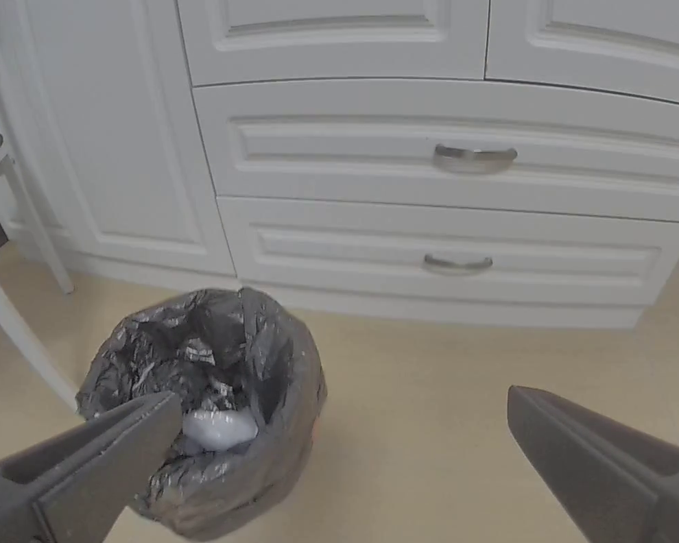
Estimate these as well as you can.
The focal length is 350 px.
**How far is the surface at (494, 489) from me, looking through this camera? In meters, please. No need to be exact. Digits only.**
0.44

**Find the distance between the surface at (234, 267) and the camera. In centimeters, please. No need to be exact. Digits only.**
67

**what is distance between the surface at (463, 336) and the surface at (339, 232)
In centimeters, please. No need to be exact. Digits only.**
31

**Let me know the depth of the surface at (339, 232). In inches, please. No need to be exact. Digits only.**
22

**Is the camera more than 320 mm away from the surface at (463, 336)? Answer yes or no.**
yes

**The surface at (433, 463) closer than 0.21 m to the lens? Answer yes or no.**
no

